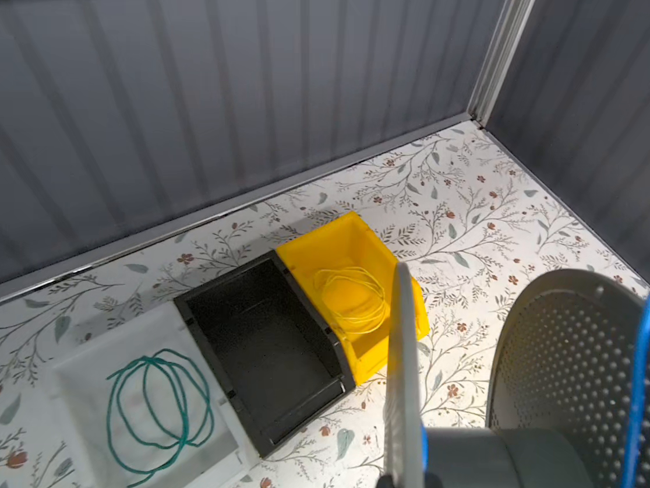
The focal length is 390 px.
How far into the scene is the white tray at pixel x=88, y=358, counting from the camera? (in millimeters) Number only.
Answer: 433
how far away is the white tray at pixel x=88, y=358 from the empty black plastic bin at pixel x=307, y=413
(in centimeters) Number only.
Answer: 21.7
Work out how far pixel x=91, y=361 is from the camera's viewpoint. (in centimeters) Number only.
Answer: 43.5
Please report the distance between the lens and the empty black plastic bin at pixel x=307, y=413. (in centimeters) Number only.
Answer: 43.3
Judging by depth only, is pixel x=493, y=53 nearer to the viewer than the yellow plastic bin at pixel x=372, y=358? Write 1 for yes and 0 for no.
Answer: 0
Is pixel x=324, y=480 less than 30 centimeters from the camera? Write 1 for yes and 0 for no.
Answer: 0
